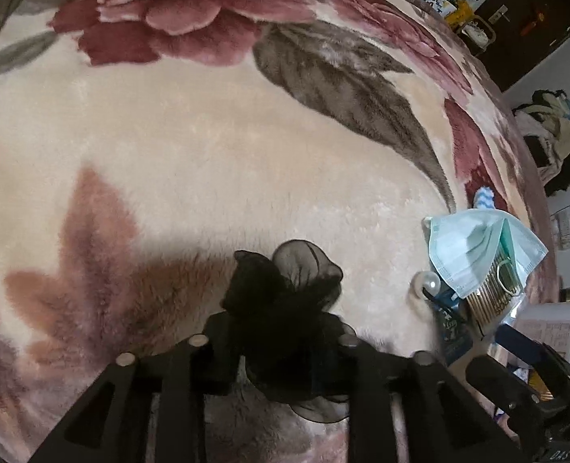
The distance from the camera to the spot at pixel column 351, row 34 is 27 centimetres.
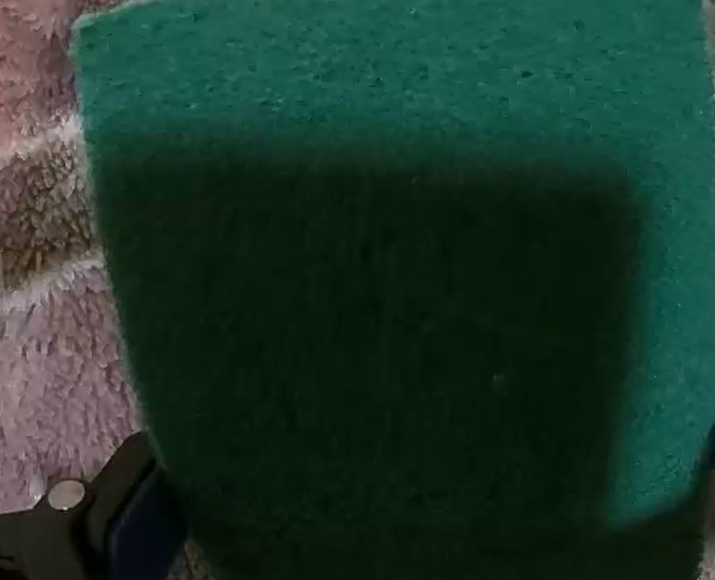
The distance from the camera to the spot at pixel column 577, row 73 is 7 centimetres.
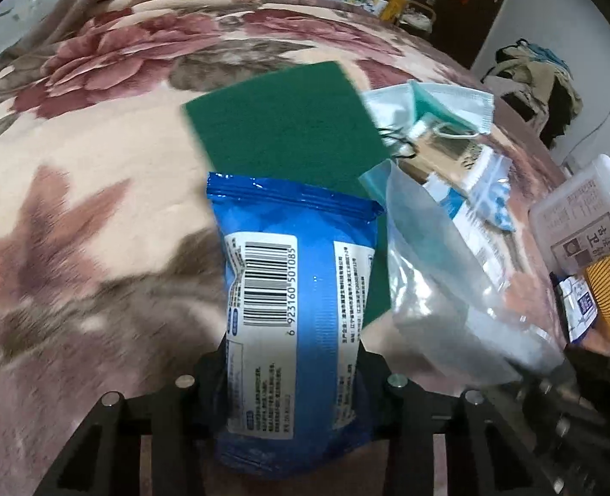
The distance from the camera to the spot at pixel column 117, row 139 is 17 centimetres.
